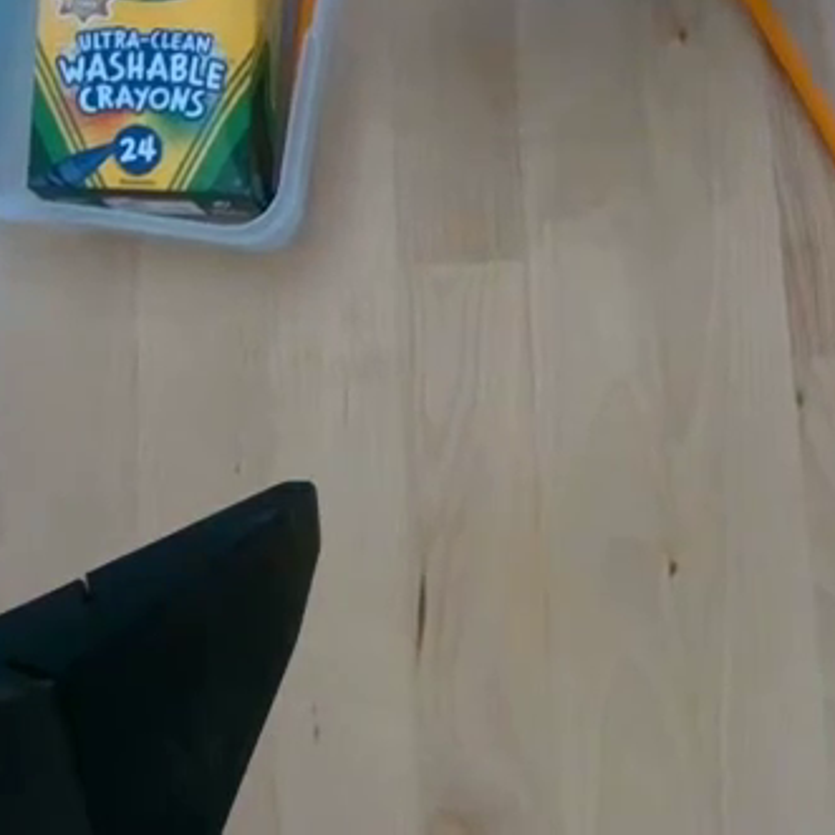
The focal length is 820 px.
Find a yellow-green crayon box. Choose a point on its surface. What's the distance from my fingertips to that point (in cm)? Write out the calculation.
Where the fingertips would meet: at (612, 533), depth ≈ 11.0 cm
Yellow-green crayon box: at (157, 132), depth ≈ 26.0 cm
Forward = object depth − fingertip depth = 26.0 − 11.0 = 15.0 cm
Right of the fingertips ≈ -13.1 cm
Down from the fingertips ≈ -10.2 cm
Distance = √(forward² + right² + down²) = √(15.0² + (-13.1)² + (-10.2)²) = 22.4 cm
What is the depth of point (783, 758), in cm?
27.3
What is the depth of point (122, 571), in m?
0.078
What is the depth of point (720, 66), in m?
0.307
